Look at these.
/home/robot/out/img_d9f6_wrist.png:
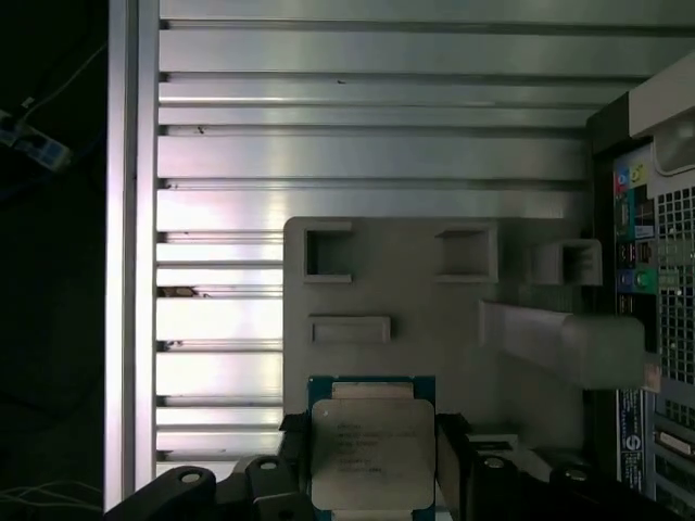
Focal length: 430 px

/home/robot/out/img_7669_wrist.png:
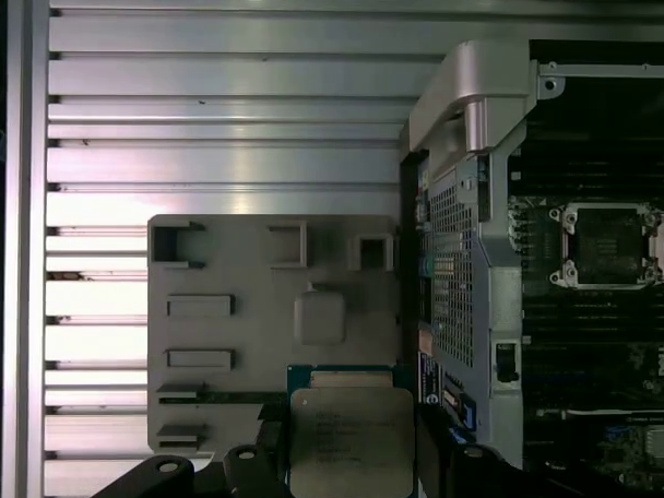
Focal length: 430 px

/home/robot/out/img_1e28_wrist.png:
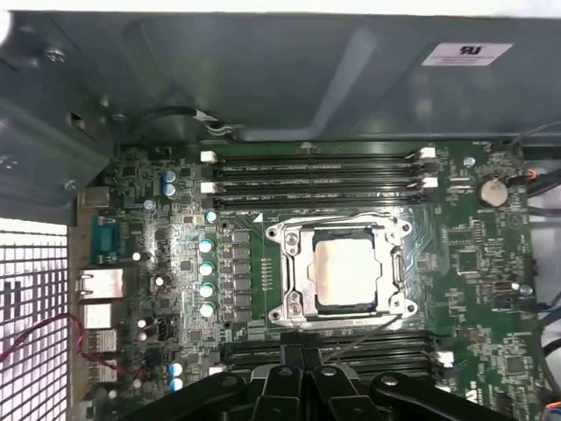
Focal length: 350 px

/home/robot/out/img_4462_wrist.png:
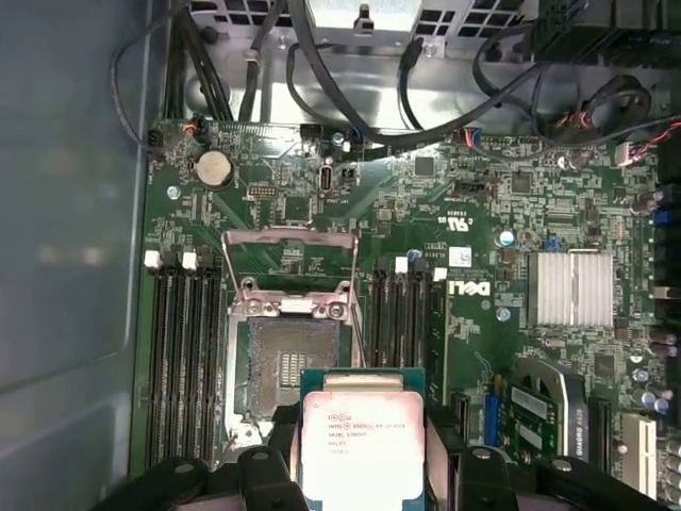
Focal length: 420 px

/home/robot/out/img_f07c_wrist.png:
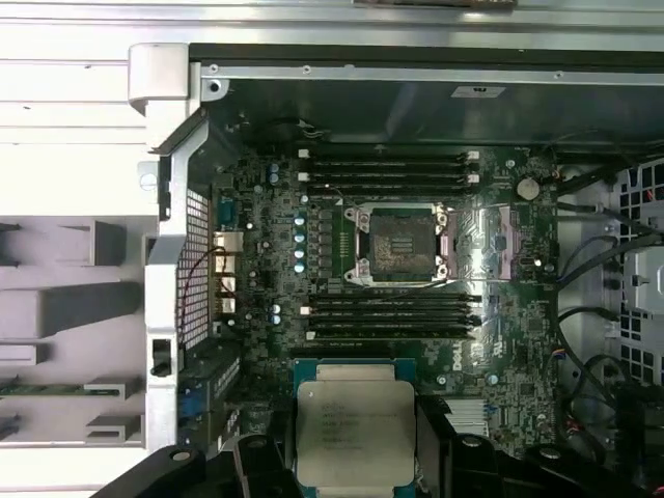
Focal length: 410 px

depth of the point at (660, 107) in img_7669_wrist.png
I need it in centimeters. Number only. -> 29.4
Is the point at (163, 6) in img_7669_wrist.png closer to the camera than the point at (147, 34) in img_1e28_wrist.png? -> no
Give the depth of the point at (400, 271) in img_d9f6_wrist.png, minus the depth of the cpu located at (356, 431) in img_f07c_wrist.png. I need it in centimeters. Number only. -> 16.6
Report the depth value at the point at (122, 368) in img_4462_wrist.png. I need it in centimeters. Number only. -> 23.1
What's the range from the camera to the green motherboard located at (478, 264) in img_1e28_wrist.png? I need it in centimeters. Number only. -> 25.0
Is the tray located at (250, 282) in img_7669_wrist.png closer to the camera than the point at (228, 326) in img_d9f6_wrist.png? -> no
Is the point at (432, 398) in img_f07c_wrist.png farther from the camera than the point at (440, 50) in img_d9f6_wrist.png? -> no
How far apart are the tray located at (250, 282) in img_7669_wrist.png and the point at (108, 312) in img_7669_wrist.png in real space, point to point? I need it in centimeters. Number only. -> 13.1
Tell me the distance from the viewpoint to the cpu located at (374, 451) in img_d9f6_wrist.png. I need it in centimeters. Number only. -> 14.2
